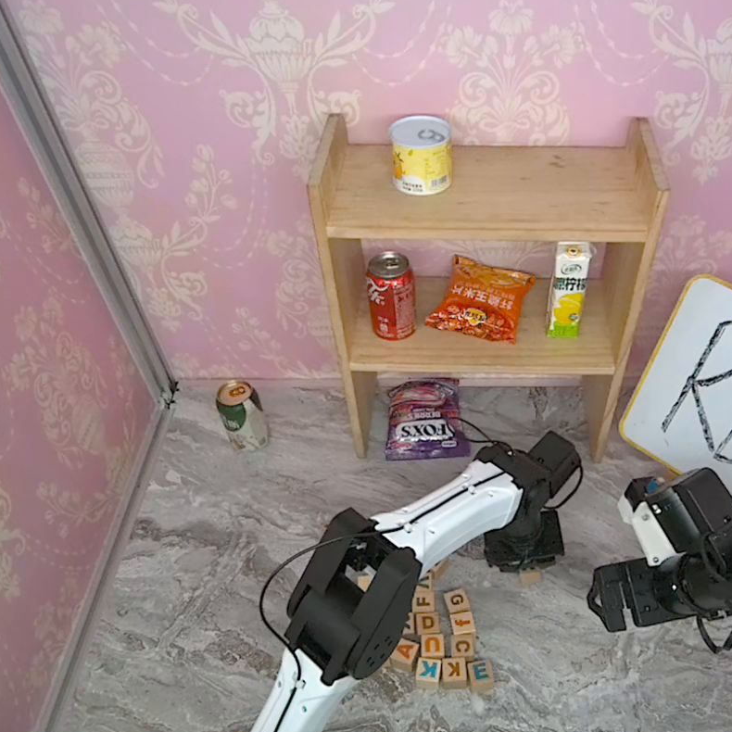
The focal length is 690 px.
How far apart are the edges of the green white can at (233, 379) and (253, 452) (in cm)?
12.1
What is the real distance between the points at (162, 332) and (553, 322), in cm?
67.8
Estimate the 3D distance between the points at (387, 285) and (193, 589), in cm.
50.6
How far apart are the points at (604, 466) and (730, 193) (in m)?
0.441
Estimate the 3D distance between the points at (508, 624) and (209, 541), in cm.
46.1
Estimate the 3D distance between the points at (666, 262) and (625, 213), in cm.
28.5
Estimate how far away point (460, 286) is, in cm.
99.6
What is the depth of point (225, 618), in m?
0.956
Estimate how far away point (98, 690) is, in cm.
88.9
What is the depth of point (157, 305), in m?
1.140
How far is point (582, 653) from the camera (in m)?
0.916
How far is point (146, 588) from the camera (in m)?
0.985
